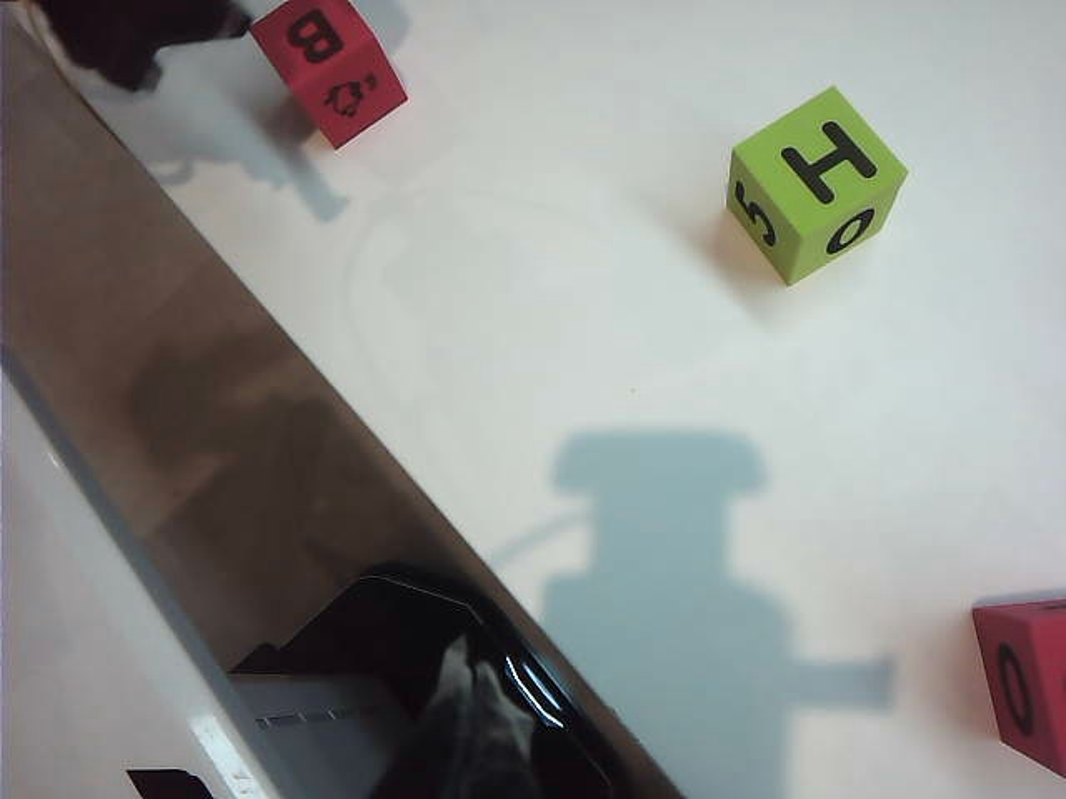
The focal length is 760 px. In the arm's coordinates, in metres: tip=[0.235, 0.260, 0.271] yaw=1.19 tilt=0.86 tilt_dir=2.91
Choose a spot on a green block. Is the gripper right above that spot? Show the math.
Green block: pixel (816, 178)
Where the gripper would land: (621, 650)
Offset right in the picture ≈ 0.085 m
Offset up in the picture ≈ 0.187 m
Picture right, in the arm's axes = (cos(yaw), sin(yaw)) = (cos(1.19), sin(1.19)) = (0.372, 0.928)
Picture up, in the arm's axes = (-sin(yaw), cos(yaw)) = (-0.928, 0.372)
Move = offset right × picture right + offset up × picture up = 0.085 × (0.372, 0.928) + 0.187 × (-0.928, 0.372) = (-0.142, 0.148) m
Goal = tip + move = (0.235, 0.260) + (-0.142, 0.148) = (0.093, 0.408) m
Length of the move = √((-0.142)² + 0.148²) = 0.205 m
Lined up (within 0.02 m)? 0.205 ≥ 0.02, so no
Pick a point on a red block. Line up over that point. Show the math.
Red block: pixel (320, 45)
Where the gripper would land: (621, 650)
Offset right in the picture ≈ -0.141 m
Offset up in the picture ≈ 0.281 m
Picture right, in the arm's axes = (cos(yaw), sin(yaw)) = (cos(1.19), sin(1.19)) = (0.372, 0.928)
Picture up, in the arm's axes = (-sin(yaw), cos(yaw)) = (-0.928, 0.372)
Move = offset right × picture right + offset up × picture up = -0.141 × (0.372, 0.928) + 0.281 × (-0.928, 0.372) = (-0.313, -0.026) m
Goal = tip + move = (0.235, 0.260) + (-0.313, -0.026) = (-0.078, 0.234) m
Length of the move = √((-0.313)² + (-0.026)²) = 0.314 m
Lined up already (within 0.02 m)? 0.314 ≥ 0.02, so no
